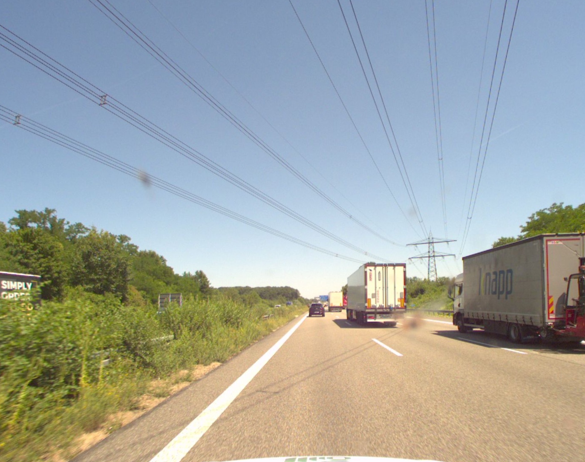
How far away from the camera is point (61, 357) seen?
532 cm

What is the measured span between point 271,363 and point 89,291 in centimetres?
4843

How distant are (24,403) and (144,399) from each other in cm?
226

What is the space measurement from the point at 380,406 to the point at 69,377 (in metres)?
4.42

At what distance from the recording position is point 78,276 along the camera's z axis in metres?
52.5

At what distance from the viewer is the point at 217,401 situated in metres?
6.24

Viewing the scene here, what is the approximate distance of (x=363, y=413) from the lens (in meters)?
5.30

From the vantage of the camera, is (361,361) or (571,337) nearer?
(361,361)

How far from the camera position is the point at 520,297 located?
1417 centimetres

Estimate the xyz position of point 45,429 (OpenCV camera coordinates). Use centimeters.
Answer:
(-265, 211, 429)

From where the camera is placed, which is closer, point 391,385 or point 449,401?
point 449,401

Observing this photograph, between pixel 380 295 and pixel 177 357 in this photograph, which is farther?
pixel 380 295

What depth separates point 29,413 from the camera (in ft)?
14.5

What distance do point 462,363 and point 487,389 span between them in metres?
3.18

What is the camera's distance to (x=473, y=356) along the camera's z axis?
10.8 m

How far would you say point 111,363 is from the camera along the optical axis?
661 cm

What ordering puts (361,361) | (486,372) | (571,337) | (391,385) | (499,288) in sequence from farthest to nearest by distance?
(499,288) > (571,337) > (361,361) > (486,372) > (391,385)

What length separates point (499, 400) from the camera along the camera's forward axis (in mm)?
5882

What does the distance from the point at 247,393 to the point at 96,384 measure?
7.70ft

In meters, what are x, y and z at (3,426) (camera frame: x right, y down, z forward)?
(-3.01, 2.00, 4.18)

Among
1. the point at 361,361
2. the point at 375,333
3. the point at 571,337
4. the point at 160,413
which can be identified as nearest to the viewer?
the point at 160,413

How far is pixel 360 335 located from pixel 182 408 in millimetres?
14534

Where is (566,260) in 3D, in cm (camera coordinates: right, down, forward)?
(804, 85, 1174)
